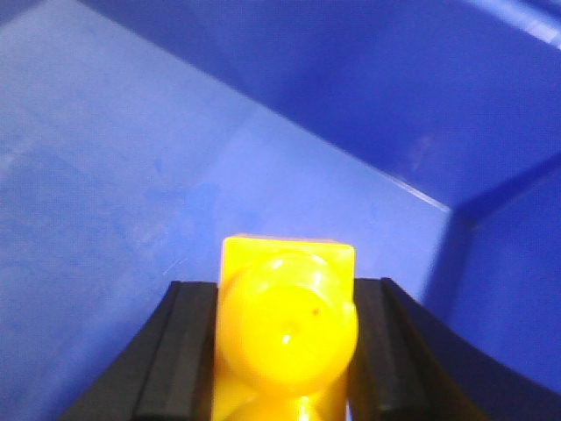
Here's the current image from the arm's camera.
Let me check the distance from point 110,375 to point 96,232. Answer in inches.
9.7 inches

Is the camera more than 2 inches away from point 259,291? Reply YES or NO.
YES

Between point 316,61 and point 348,256, which is at greater depth?
point 316,61

How far off is point 110,375 from whoever took this picture? Answer in inches.
3.0 inches

How far from point 209,46 is point 316,61? Answer in inches.
3.9 inches

Check: point 96,232 nearer than 30 inches to camera? Reply YES or NO.
YES

